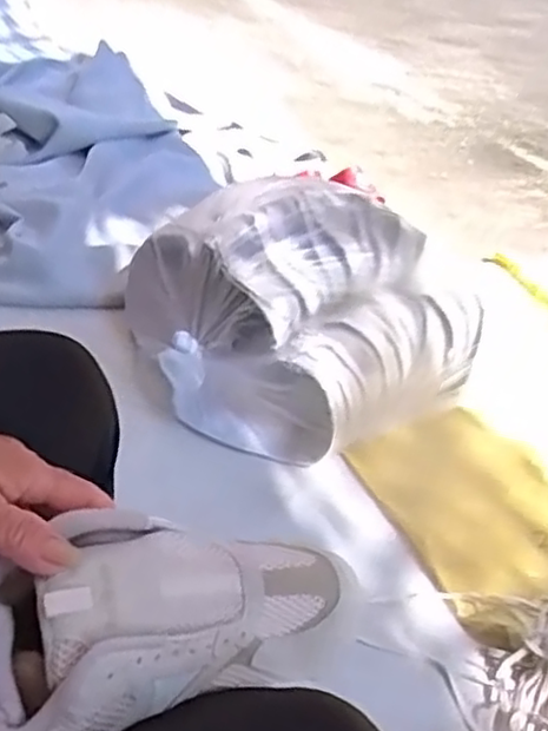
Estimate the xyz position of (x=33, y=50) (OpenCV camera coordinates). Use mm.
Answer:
(-612, -800, 2022)

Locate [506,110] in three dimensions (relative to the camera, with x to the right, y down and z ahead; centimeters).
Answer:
(61.3, -67.3, 214.5)

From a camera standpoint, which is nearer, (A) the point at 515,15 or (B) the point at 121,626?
(B) the point at 121,626

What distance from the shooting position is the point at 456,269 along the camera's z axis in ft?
4.807

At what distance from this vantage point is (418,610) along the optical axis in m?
0.855

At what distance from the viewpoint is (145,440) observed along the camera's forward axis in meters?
1.043

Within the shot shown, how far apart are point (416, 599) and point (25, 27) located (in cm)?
197.4

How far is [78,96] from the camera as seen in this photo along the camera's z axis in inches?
66.28

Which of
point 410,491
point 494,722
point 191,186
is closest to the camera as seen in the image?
point 494,722

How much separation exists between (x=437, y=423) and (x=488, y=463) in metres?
0.087

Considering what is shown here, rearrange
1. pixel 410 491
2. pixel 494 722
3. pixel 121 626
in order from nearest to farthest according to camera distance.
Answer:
pixel 121 626 → pixel 494 722 → pixel 410 491

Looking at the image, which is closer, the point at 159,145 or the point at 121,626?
the point at 121,626

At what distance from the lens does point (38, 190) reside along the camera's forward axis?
4.624ft

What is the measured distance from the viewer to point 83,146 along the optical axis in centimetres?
159.1

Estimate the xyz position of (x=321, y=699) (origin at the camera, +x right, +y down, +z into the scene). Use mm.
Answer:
(22, 155, 362)

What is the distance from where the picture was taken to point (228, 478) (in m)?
1.003

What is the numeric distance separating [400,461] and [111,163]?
0.897 metres

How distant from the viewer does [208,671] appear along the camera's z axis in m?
0.383

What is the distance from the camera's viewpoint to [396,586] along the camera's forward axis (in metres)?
0.871

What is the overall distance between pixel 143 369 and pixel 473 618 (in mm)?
540

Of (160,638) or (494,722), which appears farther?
(494,722)

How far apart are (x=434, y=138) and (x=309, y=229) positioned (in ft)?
3.407

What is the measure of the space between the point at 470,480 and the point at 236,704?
27.57 inches
